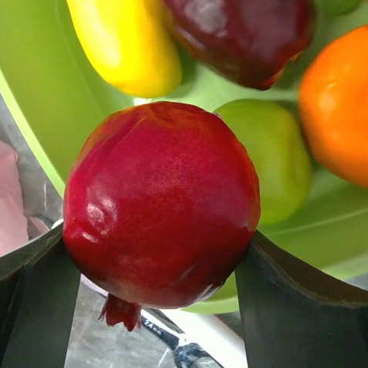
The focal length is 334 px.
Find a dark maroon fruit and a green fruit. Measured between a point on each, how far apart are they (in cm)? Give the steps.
Dark maroon fruit: at (241, 34), depth ≈ 16.3 cm
Green fruit: at (271, 149), depth ≈ 16.7 cm
Difference across the image ≈ 5.8 cm
Depth difference = 16.7 - 16.3 = 0.4 cm
Distance = √(difference across the image² + depth difference²) = √(5.8² + 0.4²) = 5.8 cm
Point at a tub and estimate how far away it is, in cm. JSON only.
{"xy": [19, 85], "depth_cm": 20.1}
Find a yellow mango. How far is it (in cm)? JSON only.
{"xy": [125, 42], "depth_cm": 19.7}
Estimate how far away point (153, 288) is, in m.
0.102
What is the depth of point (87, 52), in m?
0.209
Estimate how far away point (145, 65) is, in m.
0.203
